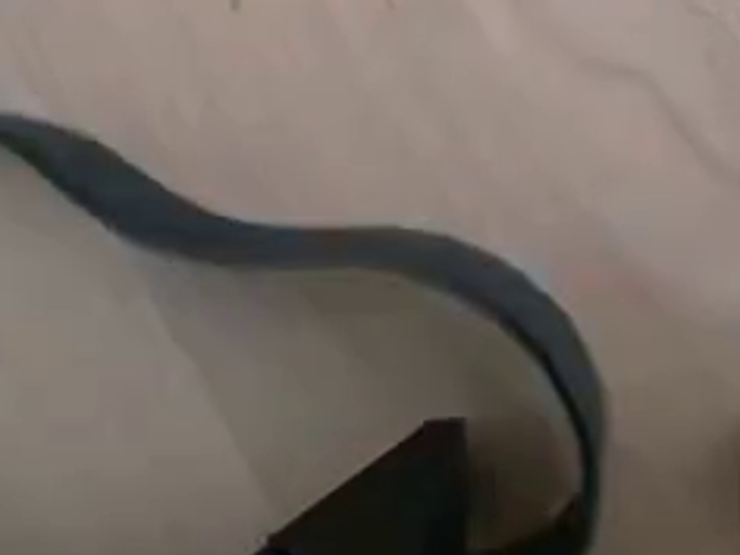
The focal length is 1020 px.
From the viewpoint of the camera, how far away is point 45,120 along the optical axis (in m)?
0.121

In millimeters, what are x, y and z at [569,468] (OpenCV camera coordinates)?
(22, 21, 109)

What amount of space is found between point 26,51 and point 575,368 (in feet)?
0.236

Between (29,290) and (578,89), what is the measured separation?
0.065 metres

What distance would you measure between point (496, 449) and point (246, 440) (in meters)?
0.028

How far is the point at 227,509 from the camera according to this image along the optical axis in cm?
11.4

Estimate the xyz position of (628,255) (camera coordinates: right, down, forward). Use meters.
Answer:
(0.029, -0.002, 0.110)

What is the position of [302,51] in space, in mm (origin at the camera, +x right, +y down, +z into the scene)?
(-7, -26, 117)

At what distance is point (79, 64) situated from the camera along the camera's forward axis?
121mm

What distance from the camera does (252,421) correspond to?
115mm

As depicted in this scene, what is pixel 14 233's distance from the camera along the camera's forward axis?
12.0 centimetres

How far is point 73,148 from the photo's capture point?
11.9 cm

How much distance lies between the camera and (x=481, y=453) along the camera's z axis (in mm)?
111

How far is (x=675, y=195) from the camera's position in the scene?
11.0 cm

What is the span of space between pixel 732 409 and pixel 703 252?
1.8 centimetres

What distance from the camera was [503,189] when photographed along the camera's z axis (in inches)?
4.43

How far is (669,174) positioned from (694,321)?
1.7 cm

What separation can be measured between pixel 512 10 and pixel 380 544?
2.56 inches
